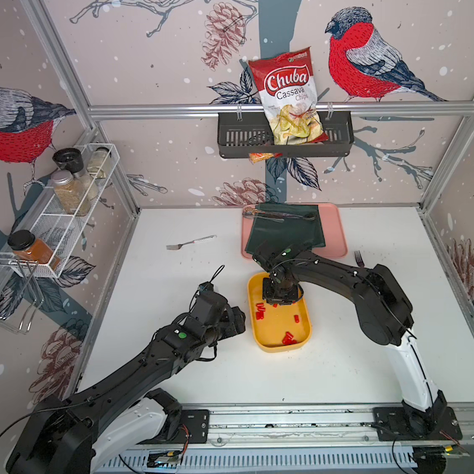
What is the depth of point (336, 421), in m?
0.76
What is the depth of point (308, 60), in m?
0.86
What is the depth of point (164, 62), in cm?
87.4
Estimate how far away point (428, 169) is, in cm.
118.0
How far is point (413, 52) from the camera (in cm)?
85.6
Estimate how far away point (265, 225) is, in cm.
117.8
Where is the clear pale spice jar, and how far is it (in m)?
(97, 159), 0.871 m
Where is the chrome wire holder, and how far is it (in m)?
(6, 295), 0.686 m
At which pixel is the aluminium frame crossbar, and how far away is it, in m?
(96, 110), 0.943 m
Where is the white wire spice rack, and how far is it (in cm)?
(40, 249), 64.7 cm
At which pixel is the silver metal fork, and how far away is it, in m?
(177, 246), 1.103 m
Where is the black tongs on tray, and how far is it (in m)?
(249, 211), 1.213 m
